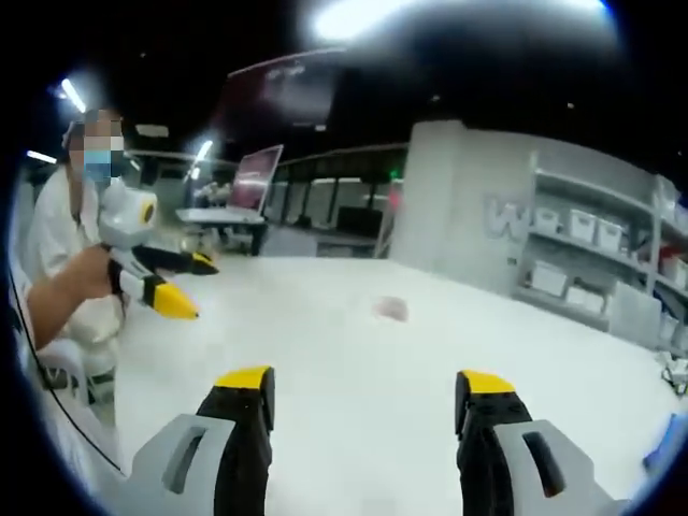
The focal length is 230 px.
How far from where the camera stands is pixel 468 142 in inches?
98.45

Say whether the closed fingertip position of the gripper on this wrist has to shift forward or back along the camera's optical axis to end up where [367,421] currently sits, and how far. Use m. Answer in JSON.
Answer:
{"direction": "forward", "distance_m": 0.057}

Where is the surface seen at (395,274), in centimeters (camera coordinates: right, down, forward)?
(14.9, 3.1, 90.2)

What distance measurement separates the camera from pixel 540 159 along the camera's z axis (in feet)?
6.48

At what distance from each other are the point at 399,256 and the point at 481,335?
8.494ft

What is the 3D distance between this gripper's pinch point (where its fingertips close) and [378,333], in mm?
262

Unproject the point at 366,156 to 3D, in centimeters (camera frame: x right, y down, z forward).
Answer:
(14.6, -195.0, 369.0)

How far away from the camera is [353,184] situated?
12.672 ft

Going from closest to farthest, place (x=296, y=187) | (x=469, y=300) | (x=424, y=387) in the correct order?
1. (x=424, y=387)
2. (x=469, y=300)
3. (x=296, y=187)

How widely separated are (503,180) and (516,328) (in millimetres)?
2640

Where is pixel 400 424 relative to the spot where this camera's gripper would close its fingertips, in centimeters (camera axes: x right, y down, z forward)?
(3.1, 10.2, 5.8)

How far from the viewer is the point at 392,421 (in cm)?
18.8

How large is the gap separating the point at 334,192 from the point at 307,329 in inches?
157.13

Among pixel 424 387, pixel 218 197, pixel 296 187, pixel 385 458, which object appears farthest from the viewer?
pixel 296 187

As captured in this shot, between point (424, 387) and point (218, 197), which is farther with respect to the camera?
point (218, 197)

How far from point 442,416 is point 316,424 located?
135mm

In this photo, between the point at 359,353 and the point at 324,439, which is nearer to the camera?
the point at 324,439

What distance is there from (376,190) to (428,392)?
370.4 centimetres

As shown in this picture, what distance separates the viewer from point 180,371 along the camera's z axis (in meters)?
0.17

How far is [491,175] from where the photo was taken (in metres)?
2.40

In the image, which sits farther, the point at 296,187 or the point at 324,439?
the point at 296,187

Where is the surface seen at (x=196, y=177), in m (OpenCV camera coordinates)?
(-3.089, -1.704, 3.309)

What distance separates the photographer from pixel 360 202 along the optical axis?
3.81 m

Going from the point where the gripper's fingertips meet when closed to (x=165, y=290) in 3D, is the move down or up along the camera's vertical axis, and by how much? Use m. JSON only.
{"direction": "up", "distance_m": 0.032}

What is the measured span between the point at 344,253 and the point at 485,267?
166.0cm

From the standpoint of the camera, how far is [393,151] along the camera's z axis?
11.273 feet

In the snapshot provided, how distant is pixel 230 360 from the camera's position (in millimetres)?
225
